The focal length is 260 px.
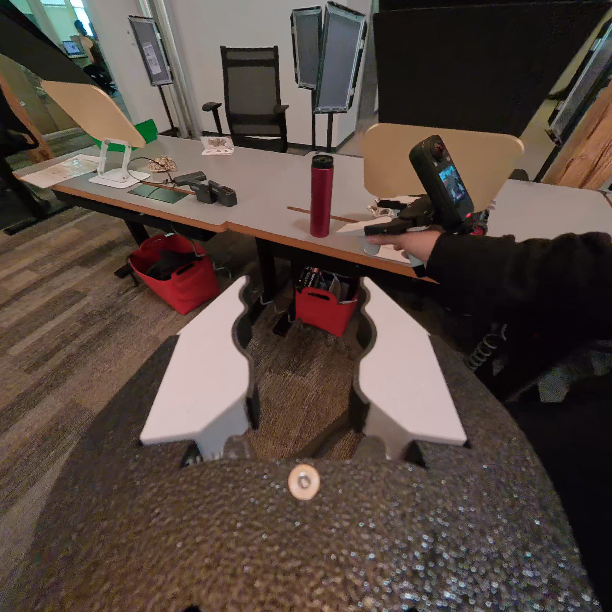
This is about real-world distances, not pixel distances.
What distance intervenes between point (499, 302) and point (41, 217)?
3342 millimetres

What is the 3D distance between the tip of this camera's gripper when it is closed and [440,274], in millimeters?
295

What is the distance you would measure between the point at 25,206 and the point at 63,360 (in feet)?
6.050

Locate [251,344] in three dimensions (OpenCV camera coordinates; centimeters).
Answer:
(-29.7, 20.9, 141.2)

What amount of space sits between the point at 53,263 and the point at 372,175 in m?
2.350

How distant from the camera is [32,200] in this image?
2202mm

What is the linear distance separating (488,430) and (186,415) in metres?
0.076

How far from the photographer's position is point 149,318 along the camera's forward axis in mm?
1530

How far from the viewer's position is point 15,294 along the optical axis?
1.663m

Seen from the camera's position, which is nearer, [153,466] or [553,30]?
[153,466]

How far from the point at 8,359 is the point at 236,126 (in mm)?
2222

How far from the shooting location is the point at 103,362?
1.331 m

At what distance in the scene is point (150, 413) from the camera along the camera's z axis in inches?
2.61

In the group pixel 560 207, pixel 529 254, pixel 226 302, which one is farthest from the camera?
pixel 560 207

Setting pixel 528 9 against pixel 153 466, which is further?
pixel 528 9

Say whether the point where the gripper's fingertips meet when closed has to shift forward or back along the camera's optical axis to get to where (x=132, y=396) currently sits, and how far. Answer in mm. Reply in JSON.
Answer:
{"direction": "back", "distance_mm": 82}

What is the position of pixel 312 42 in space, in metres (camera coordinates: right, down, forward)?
(0.037, -1.408, 1.372)

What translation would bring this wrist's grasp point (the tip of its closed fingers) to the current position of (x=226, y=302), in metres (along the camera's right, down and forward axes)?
(-0.034, 0.013, -0.043)

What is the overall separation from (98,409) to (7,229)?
2.107m

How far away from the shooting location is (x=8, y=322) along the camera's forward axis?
1.509 metres

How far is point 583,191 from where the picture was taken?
100.3cm

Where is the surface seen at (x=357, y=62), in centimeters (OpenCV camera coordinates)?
(22.8, -108.7, 114.5)

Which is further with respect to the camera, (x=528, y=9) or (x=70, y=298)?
(x=70, y=298)

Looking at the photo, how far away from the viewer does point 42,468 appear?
3.319ft

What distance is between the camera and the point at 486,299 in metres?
0.354

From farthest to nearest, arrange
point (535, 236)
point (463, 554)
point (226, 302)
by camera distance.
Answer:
point (535, 236) → point (226, 302) → point (463, 554)

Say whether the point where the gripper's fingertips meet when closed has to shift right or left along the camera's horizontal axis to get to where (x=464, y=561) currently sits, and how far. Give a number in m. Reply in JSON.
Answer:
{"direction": "right", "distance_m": 0.025}
